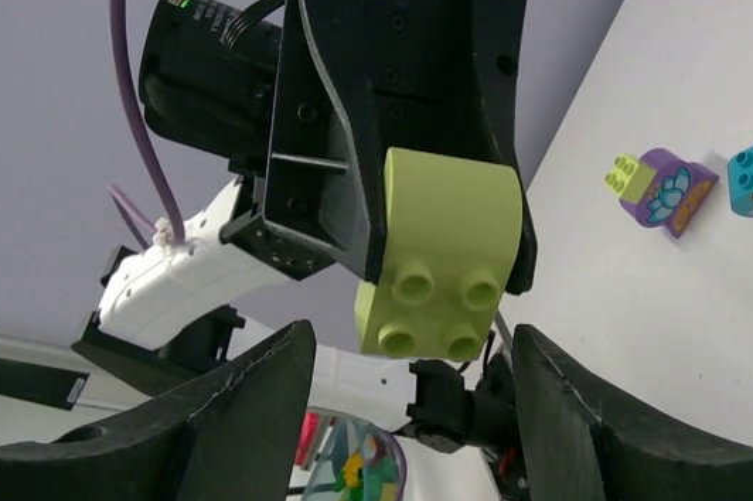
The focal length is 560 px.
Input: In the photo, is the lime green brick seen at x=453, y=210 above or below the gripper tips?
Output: above
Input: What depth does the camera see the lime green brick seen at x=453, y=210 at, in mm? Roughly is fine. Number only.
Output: 127
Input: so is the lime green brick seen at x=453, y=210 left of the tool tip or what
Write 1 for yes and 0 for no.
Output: 0
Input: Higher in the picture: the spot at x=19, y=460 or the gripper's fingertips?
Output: the gripper's fingertips
